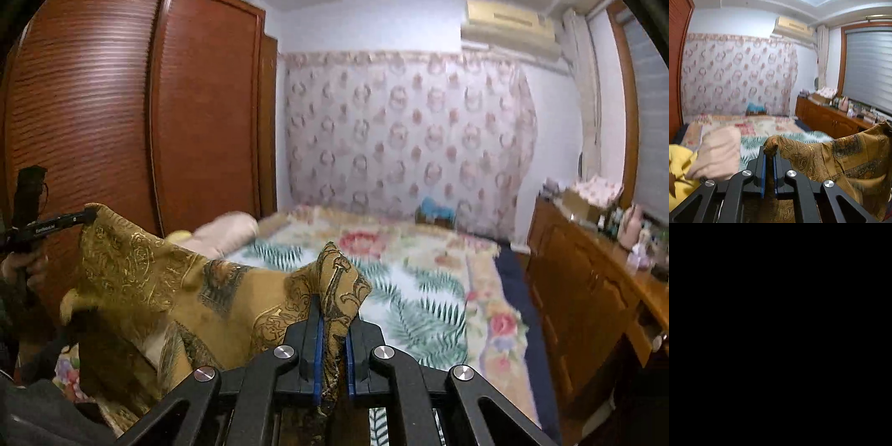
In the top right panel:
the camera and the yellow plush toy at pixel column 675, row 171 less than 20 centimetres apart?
no

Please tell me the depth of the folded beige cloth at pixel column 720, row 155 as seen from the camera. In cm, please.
34.3 centimetres

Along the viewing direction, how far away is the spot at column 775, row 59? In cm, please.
216.1 centimetres

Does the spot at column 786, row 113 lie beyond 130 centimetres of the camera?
yes

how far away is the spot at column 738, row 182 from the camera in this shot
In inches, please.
2.2 inches

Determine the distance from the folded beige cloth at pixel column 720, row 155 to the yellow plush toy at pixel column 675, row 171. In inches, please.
8.9 inches

